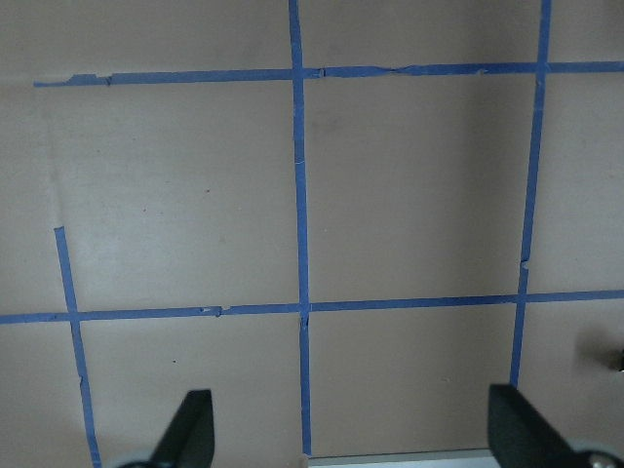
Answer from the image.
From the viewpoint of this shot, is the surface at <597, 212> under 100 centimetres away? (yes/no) Yes
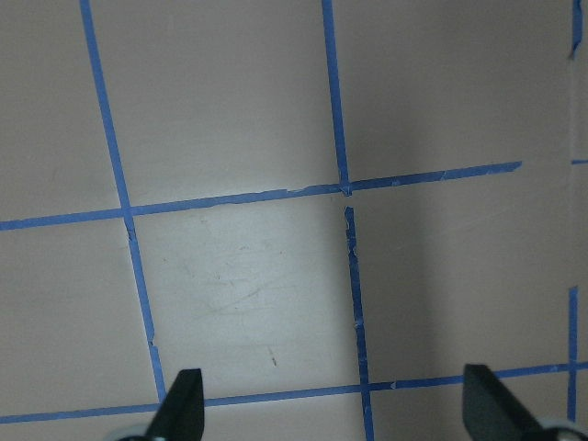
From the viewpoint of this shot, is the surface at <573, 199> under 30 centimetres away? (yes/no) No
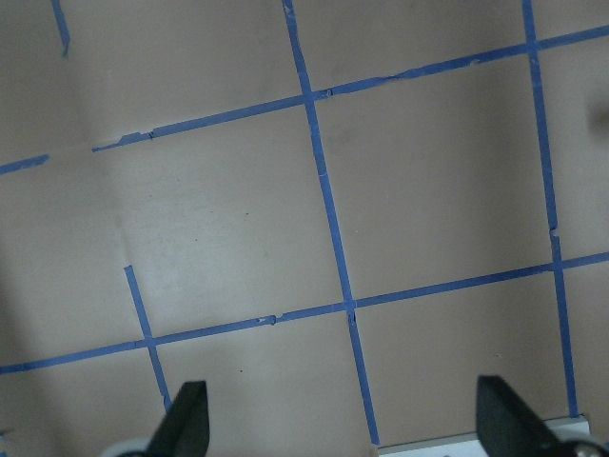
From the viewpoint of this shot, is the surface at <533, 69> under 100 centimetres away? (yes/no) Yes
